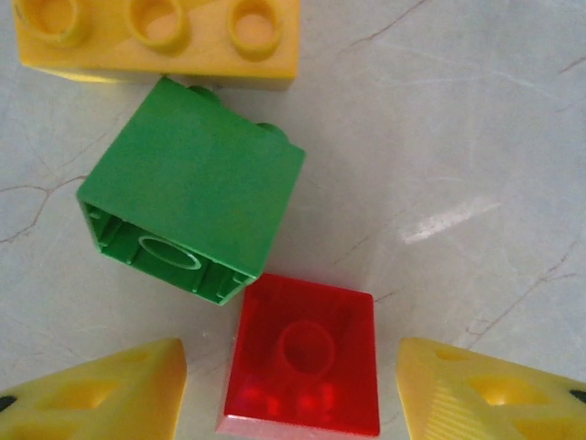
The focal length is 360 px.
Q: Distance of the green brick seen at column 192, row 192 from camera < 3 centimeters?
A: no
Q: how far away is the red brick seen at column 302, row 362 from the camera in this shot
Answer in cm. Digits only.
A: 7.6
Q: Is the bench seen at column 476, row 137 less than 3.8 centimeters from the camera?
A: no
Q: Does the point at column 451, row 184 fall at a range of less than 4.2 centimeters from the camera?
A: no
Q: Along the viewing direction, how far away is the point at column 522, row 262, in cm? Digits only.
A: 9.8
